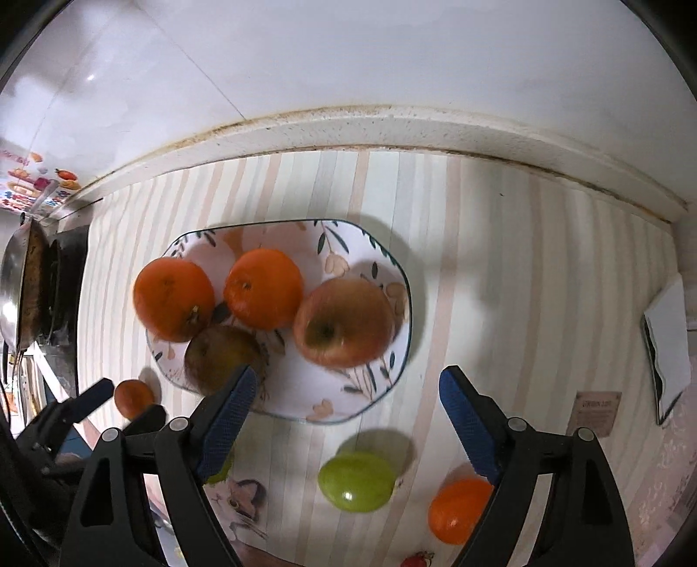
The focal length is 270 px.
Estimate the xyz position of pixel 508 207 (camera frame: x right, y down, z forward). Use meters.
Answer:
(0.141, -0.077, 0.196)

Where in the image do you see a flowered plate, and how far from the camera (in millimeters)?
(375, 384), 185 millimeters

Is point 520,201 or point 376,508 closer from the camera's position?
point 376,508

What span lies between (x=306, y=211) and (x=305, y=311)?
120mm

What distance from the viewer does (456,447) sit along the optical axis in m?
0.185

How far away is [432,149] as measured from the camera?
219mm

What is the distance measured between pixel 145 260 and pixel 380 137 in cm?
32.3

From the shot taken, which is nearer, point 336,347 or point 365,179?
point 336,347

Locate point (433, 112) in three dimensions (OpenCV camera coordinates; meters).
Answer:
(0.072, -0.151, 0.176)

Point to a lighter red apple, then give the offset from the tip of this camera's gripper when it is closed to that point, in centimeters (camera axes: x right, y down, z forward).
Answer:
[344, 322], offset (-0.2, -2.2, 1.8)

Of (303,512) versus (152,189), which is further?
(152,189)

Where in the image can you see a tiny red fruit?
[416,559]

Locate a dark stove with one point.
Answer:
(70,272)

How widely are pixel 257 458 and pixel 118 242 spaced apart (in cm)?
38.2

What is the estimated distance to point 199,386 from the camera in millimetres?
172

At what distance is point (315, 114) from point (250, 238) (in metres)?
0.126

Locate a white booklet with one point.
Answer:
(667,349)

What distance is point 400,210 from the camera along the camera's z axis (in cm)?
21.8

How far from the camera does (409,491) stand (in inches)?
7.37

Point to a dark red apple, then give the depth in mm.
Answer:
(222, 359), 173 mm

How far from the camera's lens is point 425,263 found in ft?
0.684

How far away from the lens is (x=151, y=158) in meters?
0.257

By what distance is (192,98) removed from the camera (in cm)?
17.1
